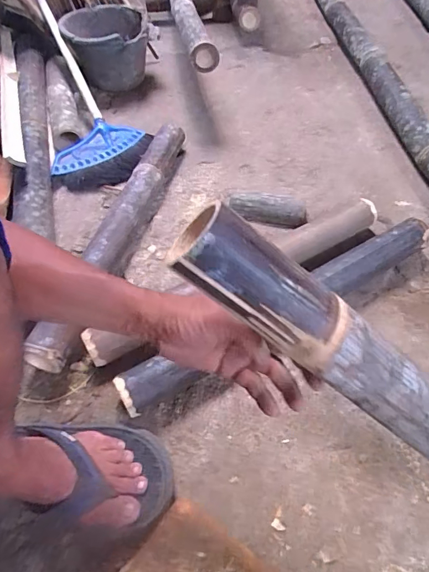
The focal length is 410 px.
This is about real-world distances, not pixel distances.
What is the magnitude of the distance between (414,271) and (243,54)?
1.027 metres

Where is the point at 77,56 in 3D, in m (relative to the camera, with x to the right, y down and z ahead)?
(-0.375, -0.635, 1.110)

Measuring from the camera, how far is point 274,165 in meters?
0.975

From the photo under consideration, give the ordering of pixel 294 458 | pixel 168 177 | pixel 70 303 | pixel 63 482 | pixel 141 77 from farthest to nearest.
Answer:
pixel 141 77 → pixel 168 177 → pixel 294 458 → pixel 63 482 → pixel 70 303

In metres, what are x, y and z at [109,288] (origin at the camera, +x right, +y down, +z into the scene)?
(-0.099, 0.000, 0.409)

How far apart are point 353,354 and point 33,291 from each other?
297mm

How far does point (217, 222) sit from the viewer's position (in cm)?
28.0

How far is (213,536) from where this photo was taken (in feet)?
1.683

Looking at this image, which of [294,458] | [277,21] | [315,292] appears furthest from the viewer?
[277,21]

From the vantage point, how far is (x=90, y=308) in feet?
1.363

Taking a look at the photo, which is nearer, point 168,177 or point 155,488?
point 155,488

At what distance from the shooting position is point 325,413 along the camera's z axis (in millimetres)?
628

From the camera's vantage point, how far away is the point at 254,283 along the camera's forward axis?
0.295m

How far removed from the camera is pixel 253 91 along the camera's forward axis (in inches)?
46.90

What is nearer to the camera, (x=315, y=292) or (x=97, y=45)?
(x=315, y=292)

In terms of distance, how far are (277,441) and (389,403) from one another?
0.301 metres

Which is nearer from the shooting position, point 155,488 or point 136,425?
point 155,488

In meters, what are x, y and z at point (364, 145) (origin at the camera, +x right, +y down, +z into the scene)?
(0.388, -0.363, 1.005)

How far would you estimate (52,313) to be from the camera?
421mm

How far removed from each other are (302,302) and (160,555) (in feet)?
1.208

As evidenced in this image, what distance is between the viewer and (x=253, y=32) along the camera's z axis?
1352 mm

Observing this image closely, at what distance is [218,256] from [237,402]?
1.351 feet

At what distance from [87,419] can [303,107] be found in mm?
931
